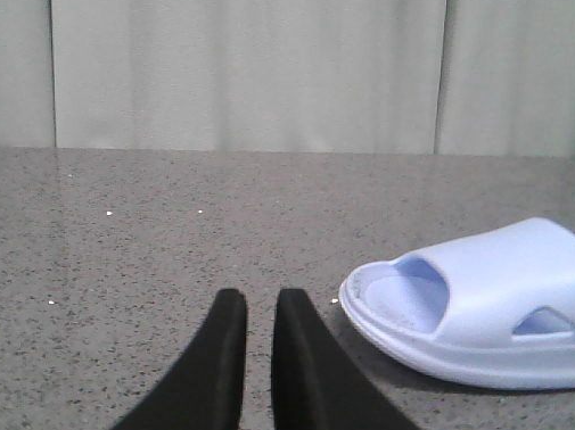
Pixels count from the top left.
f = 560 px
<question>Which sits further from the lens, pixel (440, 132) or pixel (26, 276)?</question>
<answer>Pixel (440, 132)</answer>
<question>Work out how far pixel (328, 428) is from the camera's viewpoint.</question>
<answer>Around 71 mm</answer>
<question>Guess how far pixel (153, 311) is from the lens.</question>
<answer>Around 323 mm</answer>
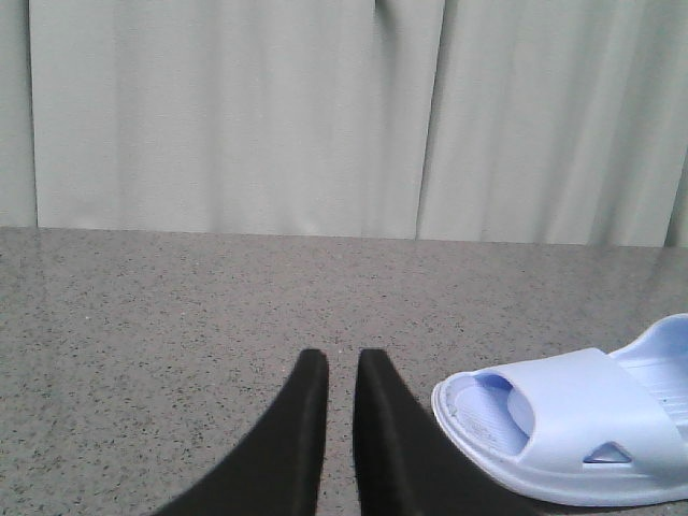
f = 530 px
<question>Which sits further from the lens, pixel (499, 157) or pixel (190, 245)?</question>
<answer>Pixel (499, 157)</answer>
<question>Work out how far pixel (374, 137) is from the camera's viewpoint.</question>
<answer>Around 635 mm</answer>
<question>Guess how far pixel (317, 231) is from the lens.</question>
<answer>Around 653 mm</answer>
